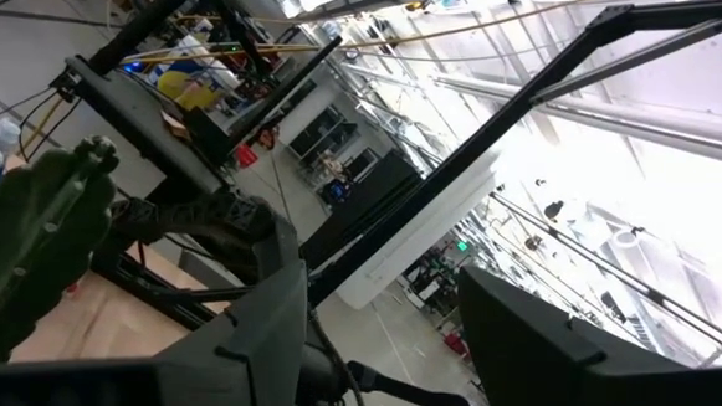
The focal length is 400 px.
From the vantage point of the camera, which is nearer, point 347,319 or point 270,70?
point 270,70

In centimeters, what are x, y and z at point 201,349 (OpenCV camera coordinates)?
(-2.4, 2.2, 6.0)

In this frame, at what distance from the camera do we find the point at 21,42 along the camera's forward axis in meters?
2.909

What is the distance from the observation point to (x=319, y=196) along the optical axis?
545.5 centimetres

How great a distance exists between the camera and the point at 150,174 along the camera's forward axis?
306.4 cm

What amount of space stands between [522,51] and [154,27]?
299.0cm

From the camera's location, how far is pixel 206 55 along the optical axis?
126.7cm

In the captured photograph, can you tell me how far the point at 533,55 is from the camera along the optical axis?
125.09 inches

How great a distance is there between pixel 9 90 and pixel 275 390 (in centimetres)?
319.9

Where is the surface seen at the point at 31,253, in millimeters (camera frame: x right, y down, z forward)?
(-183, 28, 216)

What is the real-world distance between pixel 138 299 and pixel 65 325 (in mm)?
165

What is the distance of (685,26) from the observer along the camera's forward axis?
676 millimetres

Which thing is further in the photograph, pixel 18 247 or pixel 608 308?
pixel 608 308

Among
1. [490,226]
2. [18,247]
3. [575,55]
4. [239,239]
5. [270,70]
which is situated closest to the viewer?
[18,247]

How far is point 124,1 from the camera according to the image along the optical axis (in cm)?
477.7

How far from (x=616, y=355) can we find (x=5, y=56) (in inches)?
143.61

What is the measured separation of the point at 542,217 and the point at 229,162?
3.966 m

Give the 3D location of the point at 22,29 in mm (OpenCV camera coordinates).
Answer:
(-2653, -1365, 3089)

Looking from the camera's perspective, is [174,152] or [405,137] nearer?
[174,152]

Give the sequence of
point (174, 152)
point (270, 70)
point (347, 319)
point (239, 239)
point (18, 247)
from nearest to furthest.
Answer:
1. point (18, 247)
2. point (239, 239)
3. point (174, 152)
4. point (270, 70)
5. point (347, 319)

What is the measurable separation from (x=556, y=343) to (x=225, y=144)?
117.1 cm

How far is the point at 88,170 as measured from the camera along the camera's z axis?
0.225 meters

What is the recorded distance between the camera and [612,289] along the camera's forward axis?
4.233 meters
